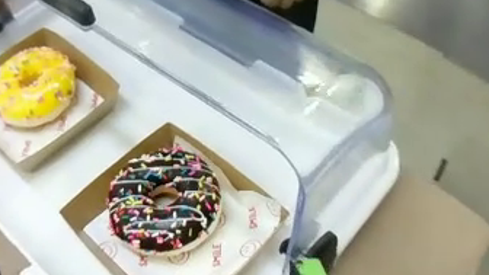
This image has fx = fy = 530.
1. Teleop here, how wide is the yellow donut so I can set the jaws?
0.091 m
